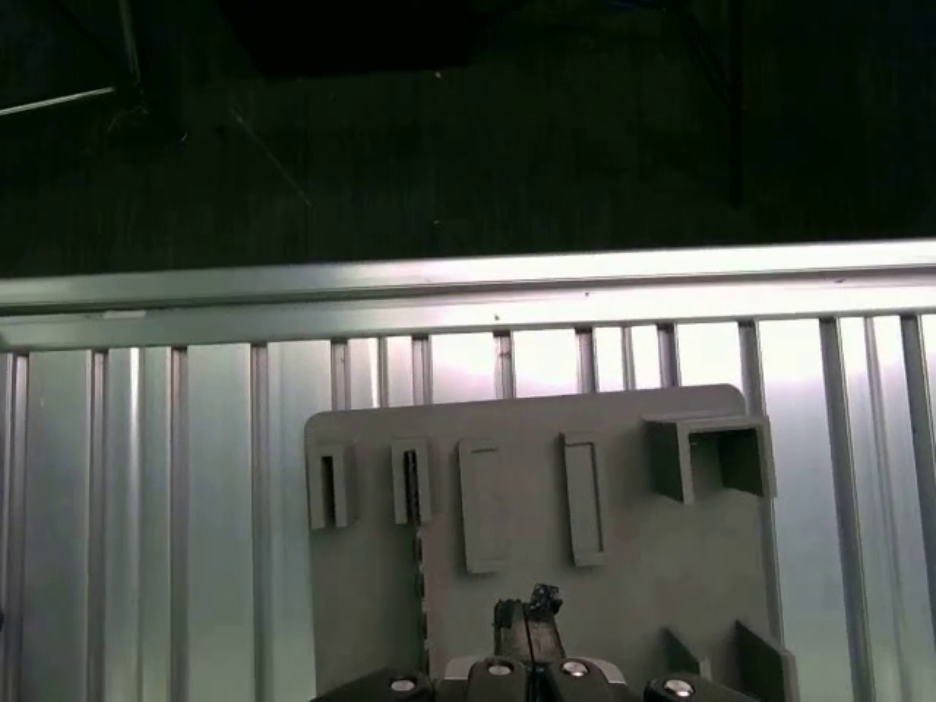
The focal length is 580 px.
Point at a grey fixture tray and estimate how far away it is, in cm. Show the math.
Location: (619, 497)
Edges: (313, 563), (761, 543)
Apparent size = √((761 − 313)² + (563 − 543)²) = 448 px
True size ≈ 21.1 cm
Distance = focal length × true size / apparent size = 580 × 21.1 / 448 = 27.3 cm
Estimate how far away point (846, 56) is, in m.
1.11
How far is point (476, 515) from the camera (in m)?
0.26
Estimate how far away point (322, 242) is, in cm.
108.0
